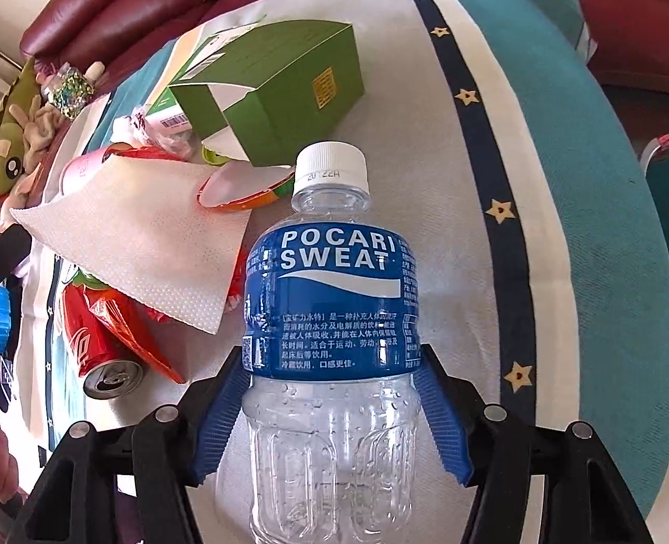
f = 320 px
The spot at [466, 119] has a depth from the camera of 178 mm.
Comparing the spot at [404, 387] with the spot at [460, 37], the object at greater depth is the spot at [460, 37].
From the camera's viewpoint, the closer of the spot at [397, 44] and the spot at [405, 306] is the spot at [405, 306].
